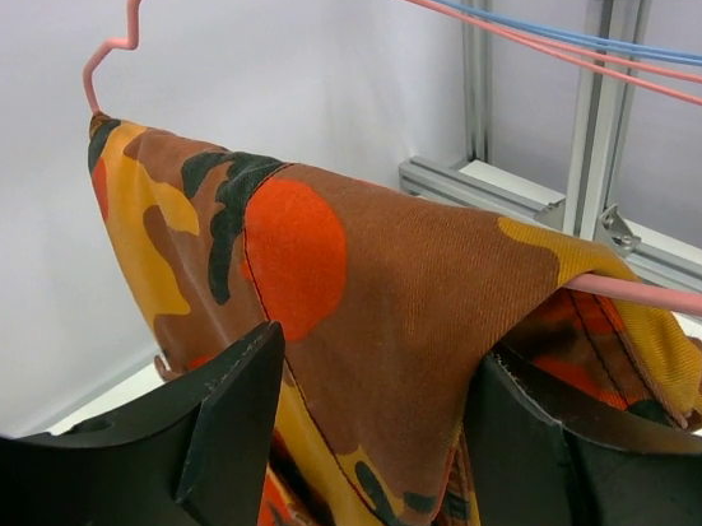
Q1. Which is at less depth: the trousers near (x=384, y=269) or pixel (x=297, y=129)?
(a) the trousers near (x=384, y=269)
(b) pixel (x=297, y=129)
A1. (a) the trousers near (x=384, y=269)

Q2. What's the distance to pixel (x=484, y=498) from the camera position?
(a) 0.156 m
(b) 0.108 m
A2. (b) 0.108 m

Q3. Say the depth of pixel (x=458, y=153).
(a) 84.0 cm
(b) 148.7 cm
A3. (a) 84.0 cm

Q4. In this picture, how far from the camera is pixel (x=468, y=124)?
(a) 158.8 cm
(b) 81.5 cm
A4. (b) 81.5 cm

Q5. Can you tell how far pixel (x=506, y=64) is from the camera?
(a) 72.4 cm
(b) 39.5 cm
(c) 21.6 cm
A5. (a) 72.4 cm

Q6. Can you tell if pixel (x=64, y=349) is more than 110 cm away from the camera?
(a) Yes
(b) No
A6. (b) No

